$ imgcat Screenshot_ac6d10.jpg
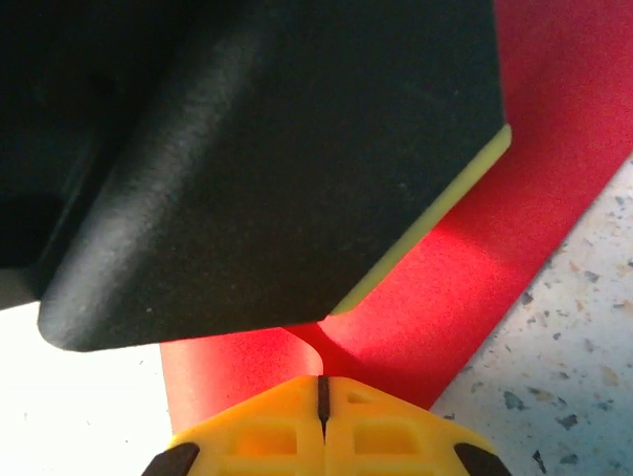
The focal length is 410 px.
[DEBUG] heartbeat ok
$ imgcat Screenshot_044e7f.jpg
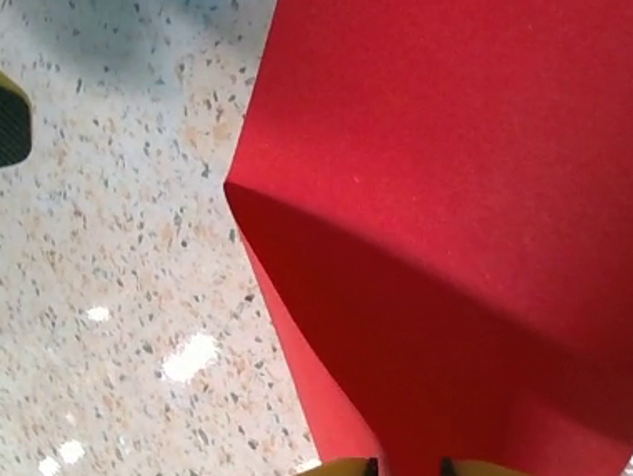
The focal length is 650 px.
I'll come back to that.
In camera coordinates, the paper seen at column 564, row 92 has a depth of 9.8 cm.
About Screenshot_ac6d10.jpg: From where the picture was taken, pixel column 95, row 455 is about 15.3 cm away.
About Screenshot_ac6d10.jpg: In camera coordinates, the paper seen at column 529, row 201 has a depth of 8.0 cm.
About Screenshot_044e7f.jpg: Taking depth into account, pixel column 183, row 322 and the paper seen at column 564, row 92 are 11.8 cm apart.
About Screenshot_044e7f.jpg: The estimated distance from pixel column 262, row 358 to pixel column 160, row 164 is 5.7 cm.
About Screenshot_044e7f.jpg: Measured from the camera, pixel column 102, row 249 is 20.1 cm away.
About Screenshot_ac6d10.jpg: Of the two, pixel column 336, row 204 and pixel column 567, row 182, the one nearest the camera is pixel column 336, row 204.
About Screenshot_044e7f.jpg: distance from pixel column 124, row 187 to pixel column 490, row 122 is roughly 11.5 cm
